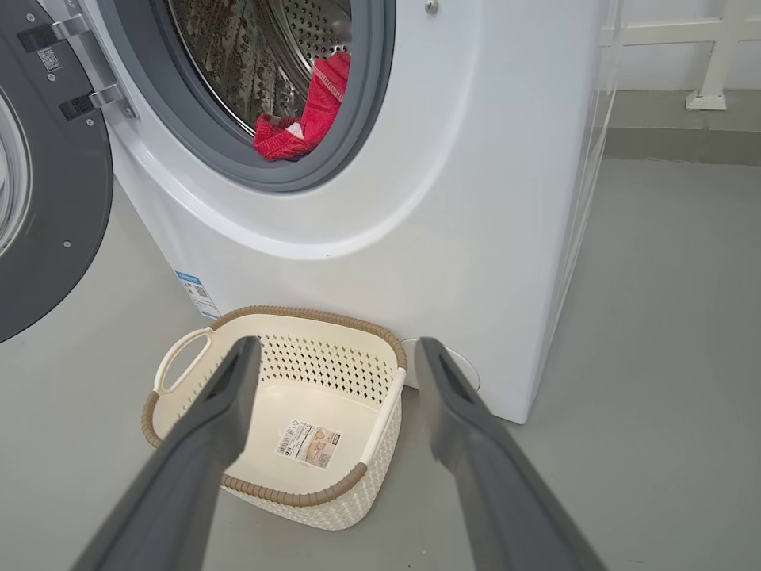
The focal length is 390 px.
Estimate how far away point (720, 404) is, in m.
0.417
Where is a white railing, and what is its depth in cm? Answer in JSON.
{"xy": [735, 28], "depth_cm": 66.9}
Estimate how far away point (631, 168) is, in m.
0.780
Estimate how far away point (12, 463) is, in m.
0.603
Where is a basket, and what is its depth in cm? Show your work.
Position in the image: (309, 469)
Opposite edges: (244, 500), (310, 310)
Size in the image = √((310 − 244)² + (500 − 310)²) = 201 px
Physical size ≈ 23.2 cm
Depth = focal length × physical size / size in the image = 390 × 23.2 / 201 = 45.0 cm
